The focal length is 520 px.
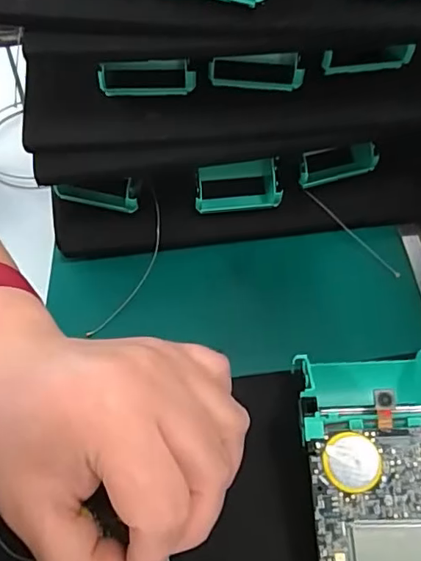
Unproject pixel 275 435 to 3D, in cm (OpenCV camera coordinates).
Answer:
(3.3, 7.9, 27.3)

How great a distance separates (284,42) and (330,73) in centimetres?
6.8

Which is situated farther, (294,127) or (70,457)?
(294,127)

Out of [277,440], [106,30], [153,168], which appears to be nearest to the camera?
[277,440]

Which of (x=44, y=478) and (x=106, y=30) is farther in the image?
(x=106, y=30)

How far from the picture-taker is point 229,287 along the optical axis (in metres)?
0.44

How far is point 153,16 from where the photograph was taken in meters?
0.32

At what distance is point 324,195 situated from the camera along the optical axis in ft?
1.47

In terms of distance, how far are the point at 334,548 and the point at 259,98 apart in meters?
0.30

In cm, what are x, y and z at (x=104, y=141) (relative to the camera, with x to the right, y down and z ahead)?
(-7.8, -10.3, 37.8)

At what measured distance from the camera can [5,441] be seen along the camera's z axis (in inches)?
7.49

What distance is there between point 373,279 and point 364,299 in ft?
0.06

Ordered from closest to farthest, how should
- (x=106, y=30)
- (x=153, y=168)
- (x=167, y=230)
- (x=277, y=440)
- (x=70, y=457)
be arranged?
(x=70, y=457)
(x=277, y=440)
(x=106, y=30)
(x=153, y=168)
(x=167, y=230)

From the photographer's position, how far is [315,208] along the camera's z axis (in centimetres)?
44.7

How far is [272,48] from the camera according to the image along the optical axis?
340 mm

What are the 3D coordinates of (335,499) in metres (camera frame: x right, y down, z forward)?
(0.053, 0.093, 0.229)

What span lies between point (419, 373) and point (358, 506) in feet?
0.29

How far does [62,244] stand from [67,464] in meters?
0.27

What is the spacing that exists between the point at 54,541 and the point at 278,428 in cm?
12.7

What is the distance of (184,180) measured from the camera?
0.42 m

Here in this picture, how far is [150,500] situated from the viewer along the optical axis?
0.17 m

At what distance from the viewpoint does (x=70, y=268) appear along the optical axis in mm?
433
